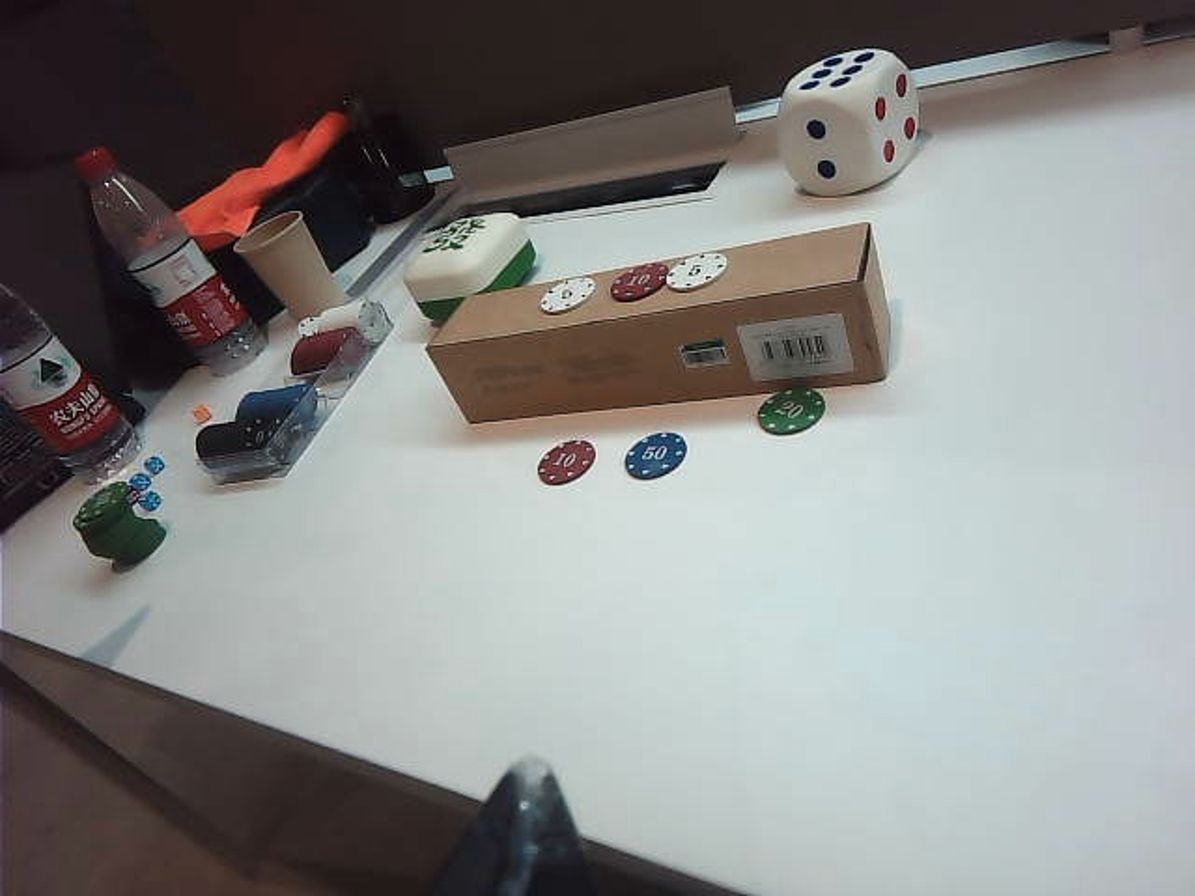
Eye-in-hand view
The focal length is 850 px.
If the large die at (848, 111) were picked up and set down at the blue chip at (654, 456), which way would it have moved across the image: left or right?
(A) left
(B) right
(A)
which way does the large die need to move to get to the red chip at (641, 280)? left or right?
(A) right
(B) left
(B)
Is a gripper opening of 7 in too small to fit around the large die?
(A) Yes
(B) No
(B)
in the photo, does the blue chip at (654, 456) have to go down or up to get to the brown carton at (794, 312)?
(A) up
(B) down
(A)
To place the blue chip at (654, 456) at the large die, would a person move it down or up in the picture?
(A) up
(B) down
(A)
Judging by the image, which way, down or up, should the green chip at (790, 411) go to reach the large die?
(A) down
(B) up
(B)
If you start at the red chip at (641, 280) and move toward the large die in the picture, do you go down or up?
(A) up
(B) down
(A)
